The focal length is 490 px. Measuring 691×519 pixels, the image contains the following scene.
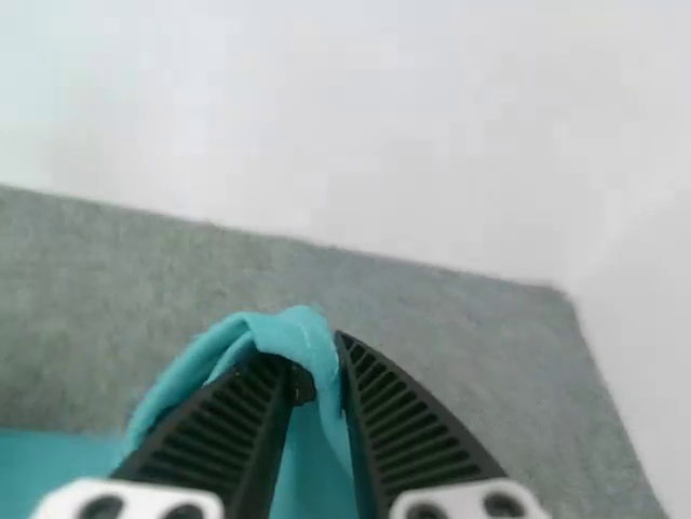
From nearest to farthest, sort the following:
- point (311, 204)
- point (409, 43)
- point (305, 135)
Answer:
1. point (409, 43)
2. point (305, 135)
3. point (311, 204)

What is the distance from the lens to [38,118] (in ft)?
1.527

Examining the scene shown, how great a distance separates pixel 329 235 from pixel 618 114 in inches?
13.42

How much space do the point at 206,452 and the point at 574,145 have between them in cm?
54.3

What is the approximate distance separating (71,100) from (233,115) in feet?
0.484

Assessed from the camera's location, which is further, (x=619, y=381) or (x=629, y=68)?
(x=619, y=381)

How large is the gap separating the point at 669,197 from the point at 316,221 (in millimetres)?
414

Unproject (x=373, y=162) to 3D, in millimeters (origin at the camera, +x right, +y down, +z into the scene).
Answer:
(19, -106, 531)

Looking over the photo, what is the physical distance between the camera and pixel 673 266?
0.550 meters

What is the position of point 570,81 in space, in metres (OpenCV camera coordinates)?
(0.211, -0.175, 0.479)

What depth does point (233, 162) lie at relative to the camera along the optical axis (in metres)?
0.517

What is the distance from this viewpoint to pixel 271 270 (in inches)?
21.55

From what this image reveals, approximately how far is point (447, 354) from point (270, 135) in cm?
30.7

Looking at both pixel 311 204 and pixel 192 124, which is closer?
pixel 192 124

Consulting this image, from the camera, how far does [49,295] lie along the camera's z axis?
1.465ft

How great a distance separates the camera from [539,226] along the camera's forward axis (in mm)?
616

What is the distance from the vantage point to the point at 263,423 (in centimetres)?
9.8

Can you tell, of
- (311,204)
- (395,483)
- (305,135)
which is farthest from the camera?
(311,204)

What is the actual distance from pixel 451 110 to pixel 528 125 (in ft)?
0.284

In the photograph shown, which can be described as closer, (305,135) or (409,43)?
(409,43)

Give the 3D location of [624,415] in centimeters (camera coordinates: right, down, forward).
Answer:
(31.4, 18.2, 57.1)

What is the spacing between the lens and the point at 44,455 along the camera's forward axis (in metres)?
0.355

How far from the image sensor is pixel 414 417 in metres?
0.097
